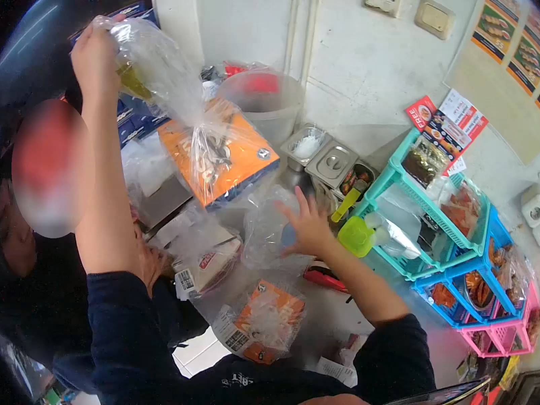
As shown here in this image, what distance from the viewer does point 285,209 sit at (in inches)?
17.36

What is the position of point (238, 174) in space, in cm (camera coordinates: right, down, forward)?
(-5.6, -5.0, 36.4)

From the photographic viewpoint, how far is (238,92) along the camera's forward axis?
692 mm

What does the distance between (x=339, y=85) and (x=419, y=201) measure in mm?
387

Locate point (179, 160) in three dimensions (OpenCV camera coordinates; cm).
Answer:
(-16.9, -7.8, 35.9)

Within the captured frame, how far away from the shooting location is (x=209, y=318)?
49.4 centimetres

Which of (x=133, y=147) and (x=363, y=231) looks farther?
(x=133, y=147)

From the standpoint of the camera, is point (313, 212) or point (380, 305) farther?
point (313, 212)

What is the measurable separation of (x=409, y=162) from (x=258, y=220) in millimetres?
415

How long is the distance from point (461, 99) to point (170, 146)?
0.621 m

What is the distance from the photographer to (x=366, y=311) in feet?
0.997

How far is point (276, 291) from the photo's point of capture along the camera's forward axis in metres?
0.422

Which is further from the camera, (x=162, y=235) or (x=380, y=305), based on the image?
(x=162, y=235)

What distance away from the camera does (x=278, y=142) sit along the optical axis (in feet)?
2.164

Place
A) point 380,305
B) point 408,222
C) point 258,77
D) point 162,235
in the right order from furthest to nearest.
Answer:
point 258,77 → point 162,235 → point 408,222 → point 380,305

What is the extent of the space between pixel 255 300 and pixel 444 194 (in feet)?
1.647

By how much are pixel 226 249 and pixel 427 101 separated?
2.022 feet

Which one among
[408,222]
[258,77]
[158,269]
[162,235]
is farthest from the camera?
[258,77]

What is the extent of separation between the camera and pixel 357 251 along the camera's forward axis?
0.492 meters

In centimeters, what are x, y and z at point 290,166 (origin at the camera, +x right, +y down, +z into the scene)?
(7.0, -12.5, 70.7)

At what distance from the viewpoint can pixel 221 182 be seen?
0.355 metres

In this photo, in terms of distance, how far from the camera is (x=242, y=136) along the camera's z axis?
1.282 feet

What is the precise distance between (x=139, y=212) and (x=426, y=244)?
89.5 centimetres
